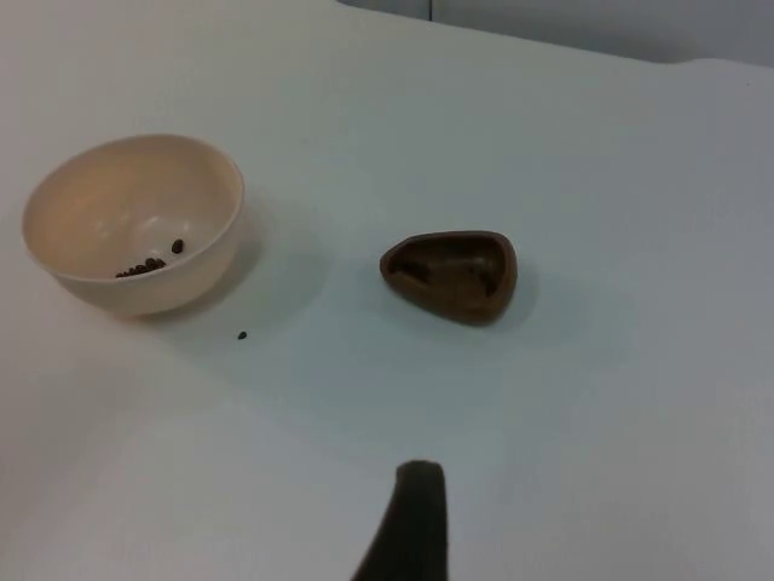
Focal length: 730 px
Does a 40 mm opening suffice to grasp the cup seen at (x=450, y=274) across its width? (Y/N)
N
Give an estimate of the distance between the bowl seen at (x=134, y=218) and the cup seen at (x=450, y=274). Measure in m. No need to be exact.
Approx. 0.24 m
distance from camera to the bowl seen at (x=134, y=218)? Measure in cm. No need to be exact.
Approx. 56 cm
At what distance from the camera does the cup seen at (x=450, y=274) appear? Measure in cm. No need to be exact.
Approx. 52 cm
